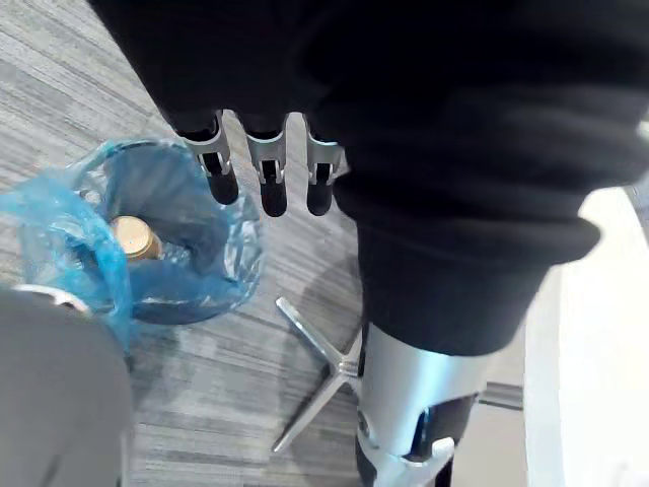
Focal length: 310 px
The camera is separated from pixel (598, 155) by 4.7 centimetres.
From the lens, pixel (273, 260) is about 71.1 centimetres away.
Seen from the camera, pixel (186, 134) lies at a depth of 11.8 centimetres.
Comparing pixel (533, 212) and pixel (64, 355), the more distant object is pixel (64, 355).
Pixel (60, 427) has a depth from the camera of 12.7 centimetres.
